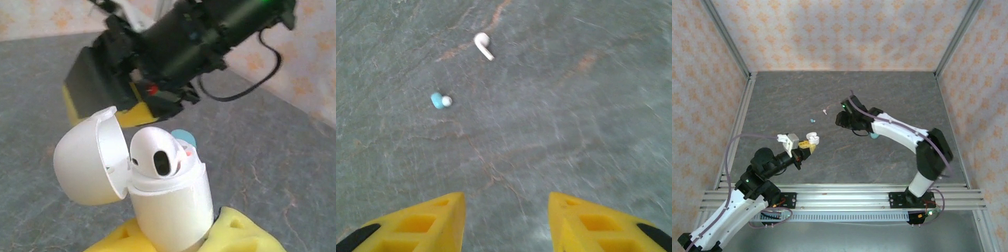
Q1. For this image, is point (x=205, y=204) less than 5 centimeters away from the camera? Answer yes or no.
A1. No

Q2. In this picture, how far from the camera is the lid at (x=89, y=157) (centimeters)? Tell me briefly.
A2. Depth: 6.9 centimeters.

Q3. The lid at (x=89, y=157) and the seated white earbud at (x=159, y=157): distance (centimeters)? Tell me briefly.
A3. ~1.6 centimeters

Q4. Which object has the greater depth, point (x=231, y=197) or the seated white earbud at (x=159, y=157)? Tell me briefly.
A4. Point (x=231, y=197), I'd say.

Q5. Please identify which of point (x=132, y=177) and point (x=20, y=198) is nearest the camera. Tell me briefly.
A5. Point (x=132, y=177) is nearer the lens.

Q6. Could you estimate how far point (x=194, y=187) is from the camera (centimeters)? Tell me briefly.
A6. It's 7.2 centimeters away.

